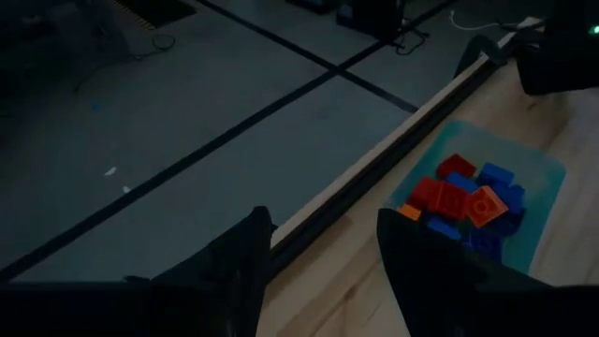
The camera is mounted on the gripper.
Does a move to the right take the gripper away from the orange block near [485, 206]? Answer in JSON.

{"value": false}

If you had to move the blue block near [456, 178] by hand to line it up with the gripper, which sideways direction in the image would you move it? Answer in JSON.

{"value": "left"}

